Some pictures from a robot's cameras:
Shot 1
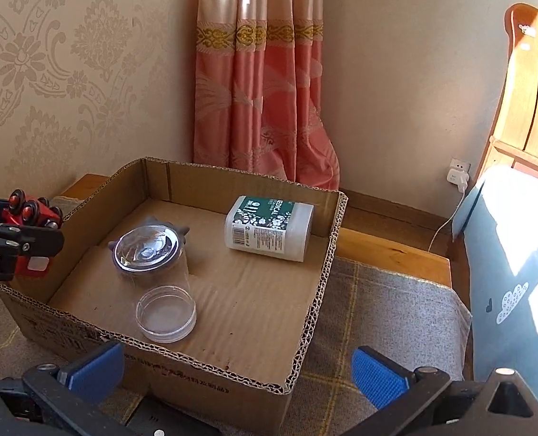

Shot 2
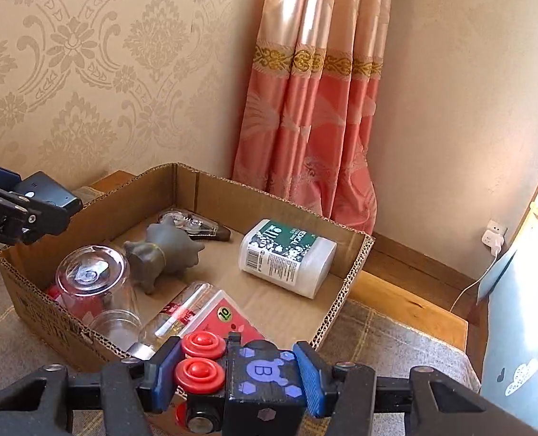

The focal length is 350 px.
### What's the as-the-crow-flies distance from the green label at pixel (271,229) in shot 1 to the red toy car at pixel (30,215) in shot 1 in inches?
9

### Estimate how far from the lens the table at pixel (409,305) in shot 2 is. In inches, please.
15

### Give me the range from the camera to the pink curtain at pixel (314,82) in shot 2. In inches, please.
31

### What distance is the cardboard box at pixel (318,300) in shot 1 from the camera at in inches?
10

